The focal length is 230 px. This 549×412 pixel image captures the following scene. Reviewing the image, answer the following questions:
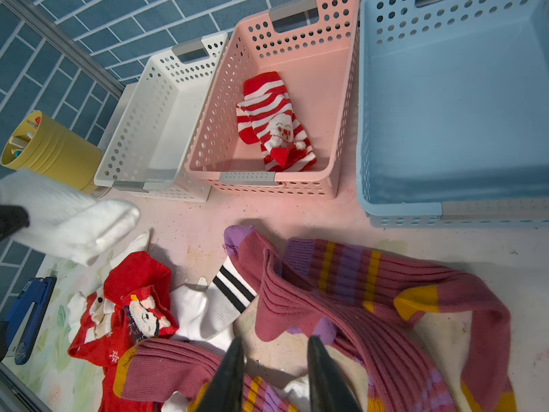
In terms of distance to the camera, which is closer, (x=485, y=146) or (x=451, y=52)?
(x=485, y=146)

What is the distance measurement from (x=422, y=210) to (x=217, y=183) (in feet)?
0.886

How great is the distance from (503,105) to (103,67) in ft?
2.916

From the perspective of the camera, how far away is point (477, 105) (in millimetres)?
298

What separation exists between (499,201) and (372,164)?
0.147m

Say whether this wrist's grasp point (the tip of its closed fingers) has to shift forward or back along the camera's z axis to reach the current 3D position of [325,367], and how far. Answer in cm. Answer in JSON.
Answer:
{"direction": "back", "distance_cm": 1.9}

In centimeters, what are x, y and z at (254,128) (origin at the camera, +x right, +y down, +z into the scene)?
(-2.9, -10.6, 34.2)

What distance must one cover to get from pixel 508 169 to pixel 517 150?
24mm

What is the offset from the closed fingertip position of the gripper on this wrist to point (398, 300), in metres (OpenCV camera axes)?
(0.121, 0.031, 0.129)

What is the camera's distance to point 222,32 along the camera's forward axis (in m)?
0.422

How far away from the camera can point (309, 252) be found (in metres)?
0.297

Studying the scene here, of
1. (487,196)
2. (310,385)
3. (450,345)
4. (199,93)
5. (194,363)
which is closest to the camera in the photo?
(310,385)

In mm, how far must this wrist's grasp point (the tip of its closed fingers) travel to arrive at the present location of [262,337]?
144

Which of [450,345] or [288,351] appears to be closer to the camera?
[450,345]

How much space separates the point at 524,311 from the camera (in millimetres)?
217

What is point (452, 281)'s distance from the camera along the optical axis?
21.8cm

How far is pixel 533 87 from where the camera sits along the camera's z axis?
0.926 ft

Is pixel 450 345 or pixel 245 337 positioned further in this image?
pixel 245 337

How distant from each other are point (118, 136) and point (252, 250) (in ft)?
1.181

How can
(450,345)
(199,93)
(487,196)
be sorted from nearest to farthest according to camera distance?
(450,345) < (487,196) < (199,93)

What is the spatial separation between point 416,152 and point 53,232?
15.69 inches

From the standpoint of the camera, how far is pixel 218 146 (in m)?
0.388

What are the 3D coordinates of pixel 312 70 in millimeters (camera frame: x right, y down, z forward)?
(69, -228, 426)

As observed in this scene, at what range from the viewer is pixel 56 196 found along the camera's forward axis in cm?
19.5

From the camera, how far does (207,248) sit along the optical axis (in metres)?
0.373

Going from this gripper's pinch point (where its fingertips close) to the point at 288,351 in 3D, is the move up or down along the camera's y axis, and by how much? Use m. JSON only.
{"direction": "down", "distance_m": 0.110}

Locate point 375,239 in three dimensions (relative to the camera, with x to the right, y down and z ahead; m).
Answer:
(0.123, 0.038, 0.285)
